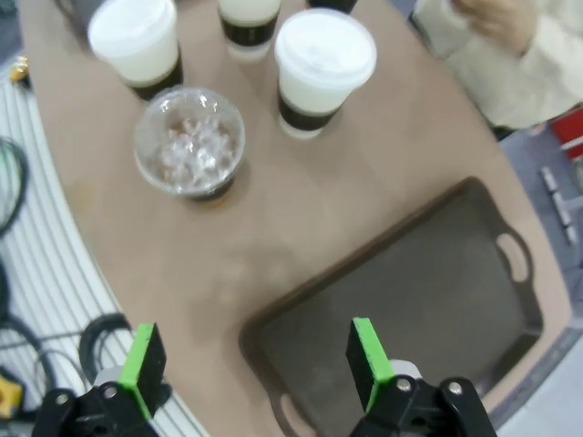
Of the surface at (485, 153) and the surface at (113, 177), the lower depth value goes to the surface at (113, 177).
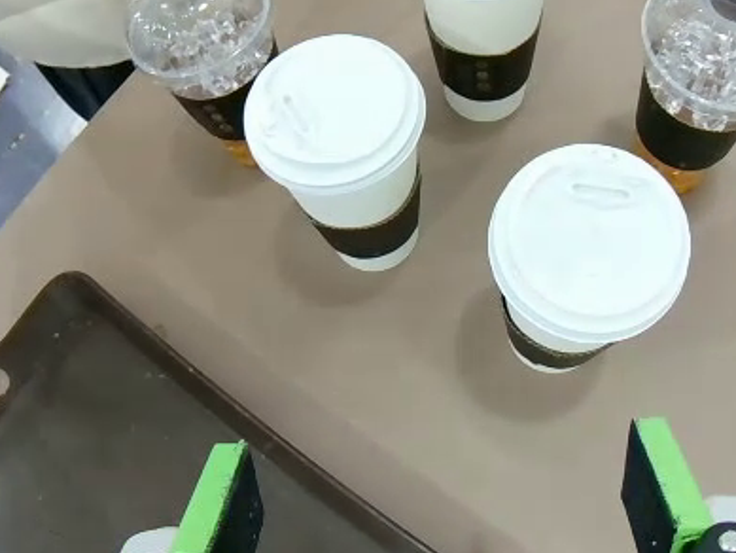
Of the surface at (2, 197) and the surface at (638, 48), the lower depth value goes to the surface at (638, 48).
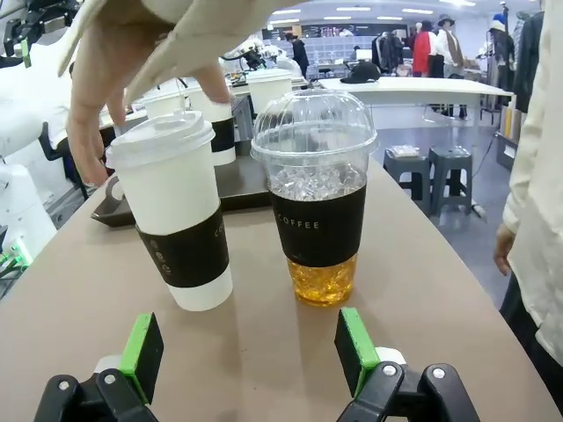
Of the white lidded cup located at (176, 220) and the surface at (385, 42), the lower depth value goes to the white lidded cup located at (176, 220).
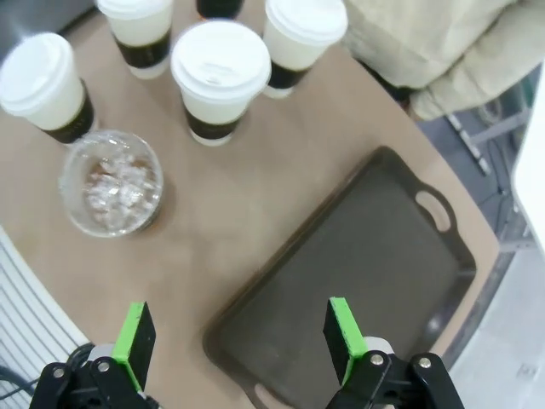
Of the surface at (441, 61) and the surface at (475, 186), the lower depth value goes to the surface at (441, 61).
